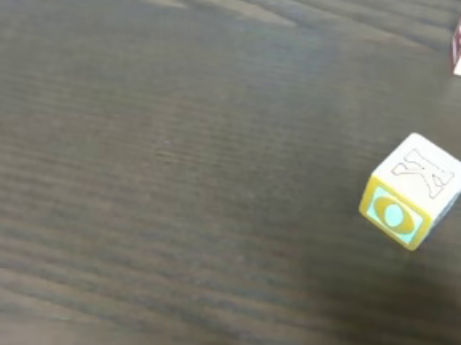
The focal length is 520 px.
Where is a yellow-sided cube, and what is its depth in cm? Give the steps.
Position in the image: (415, 190)
Endpoints: (381, 231), (441, 148)
Size in pixels = √((441 − 381)² + (231 − 148)²) = 102 px
Actual size ≈ 4.2 cm
Distance = focal length × actual size ÷ size in pixels = 520 × 4.2 ÷ 102 = 21.4 cm
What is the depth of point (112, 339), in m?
0.188
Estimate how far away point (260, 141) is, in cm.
24.3
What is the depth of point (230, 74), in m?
0.264
